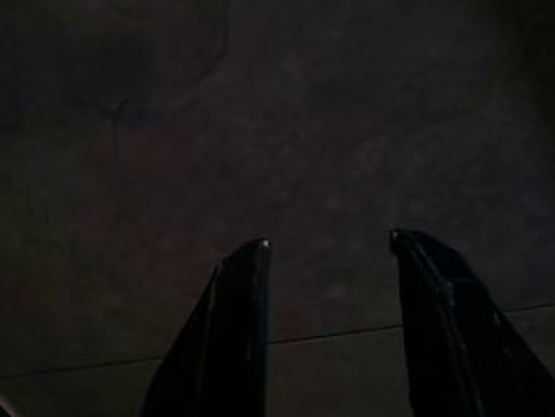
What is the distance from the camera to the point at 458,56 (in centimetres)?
20.6

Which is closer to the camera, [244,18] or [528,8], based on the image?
[528,8]

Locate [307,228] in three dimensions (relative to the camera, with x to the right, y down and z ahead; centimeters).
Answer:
(1.2, 0.8, 25.9)

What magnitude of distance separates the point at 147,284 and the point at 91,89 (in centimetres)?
9.5

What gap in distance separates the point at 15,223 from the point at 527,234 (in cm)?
24.0

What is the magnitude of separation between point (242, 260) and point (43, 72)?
0.688 ft

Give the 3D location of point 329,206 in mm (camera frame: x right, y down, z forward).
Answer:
(20, -1, 250)

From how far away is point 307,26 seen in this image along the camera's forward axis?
0.726ft

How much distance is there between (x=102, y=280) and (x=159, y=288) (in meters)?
0.032

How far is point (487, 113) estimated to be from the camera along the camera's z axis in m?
0.210

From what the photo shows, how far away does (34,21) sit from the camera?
0.866ft

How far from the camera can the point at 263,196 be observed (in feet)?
0.856

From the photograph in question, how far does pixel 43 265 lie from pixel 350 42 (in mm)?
200

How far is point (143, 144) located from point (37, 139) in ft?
0.188

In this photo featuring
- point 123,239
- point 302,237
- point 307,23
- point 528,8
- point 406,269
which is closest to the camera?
point 406,269

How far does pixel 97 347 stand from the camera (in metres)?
0.340

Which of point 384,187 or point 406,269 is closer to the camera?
point 406,269

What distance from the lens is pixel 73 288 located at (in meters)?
0.327

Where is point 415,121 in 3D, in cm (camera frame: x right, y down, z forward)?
(4.8, -3.0, 22.1)

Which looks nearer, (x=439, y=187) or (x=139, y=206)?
(x=439, y=187)

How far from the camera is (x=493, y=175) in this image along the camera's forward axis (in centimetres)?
21.9

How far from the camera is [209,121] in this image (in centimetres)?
25.5

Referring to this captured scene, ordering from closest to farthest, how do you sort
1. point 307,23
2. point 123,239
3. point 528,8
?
point 528,8, point 307,23, point 123,239
